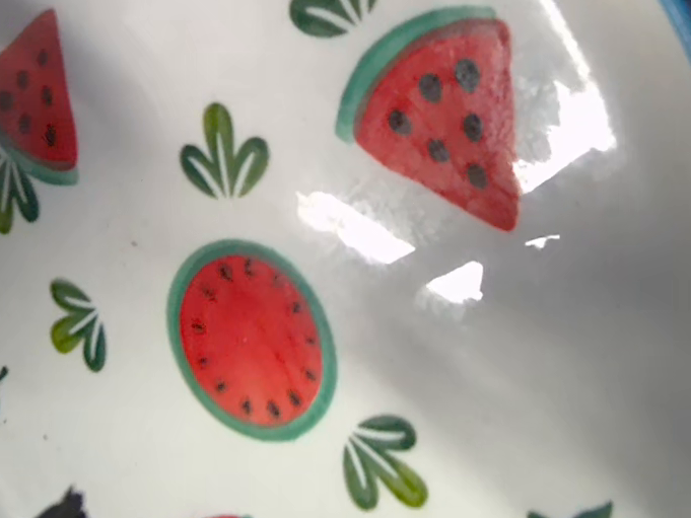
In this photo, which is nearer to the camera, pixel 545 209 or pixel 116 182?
pixel 545 209

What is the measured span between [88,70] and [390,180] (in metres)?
0.078

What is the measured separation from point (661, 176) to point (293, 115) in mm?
71

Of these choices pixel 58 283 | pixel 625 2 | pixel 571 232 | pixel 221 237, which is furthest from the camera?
pixel 58 283

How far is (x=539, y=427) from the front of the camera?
119 mm

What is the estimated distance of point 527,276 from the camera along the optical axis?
0.113 m

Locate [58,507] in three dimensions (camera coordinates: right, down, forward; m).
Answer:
(-0.036, 0.029, 0.099)

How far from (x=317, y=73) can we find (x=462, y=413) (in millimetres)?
65

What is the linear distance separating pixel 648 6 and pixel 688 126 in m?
0.016

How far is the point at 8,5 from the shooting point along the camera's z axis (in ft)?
0.509

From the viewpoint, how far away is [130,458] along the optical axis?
0.178m

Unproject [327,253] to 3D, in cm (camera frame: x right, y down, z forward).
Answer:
(-0.3, -0.2, 13.8)

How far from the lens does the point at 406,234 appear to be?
126mm

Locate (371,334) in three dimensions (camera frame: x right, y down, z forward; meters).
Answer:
(0.006, 0.013, 0.137)

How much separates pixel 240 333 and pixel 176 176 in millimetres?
35

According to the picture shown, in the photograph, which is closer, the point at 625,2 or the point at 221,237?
the point at 625,2

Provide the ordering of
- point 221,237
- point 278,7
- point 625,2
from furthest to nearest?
point 221,237
point 278,7
point 625,2

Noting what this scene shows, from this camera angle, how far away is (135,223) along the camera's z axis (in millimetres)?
165

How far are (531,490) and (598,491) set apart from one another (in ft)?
0.042

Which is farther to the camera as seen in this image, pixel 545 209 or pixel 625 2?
pixel 545 209

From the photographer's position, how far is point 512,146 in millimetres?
107

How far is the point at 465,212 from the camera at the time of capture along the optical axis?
0.117 m

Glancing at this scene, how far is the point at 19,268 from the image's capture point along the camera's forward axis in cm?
18.1
